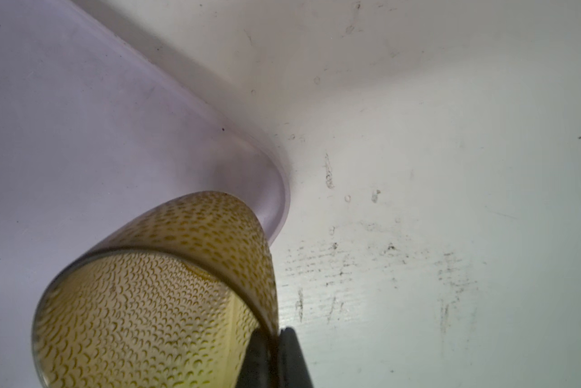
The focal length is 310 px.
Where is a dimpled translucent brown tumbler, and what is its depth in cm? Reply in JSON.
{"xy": [146, 319], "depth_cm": 12.7}
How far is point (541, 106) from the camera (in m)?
0.187
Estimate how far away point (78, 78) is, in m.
0.187
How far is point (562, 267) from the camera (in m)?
0.199
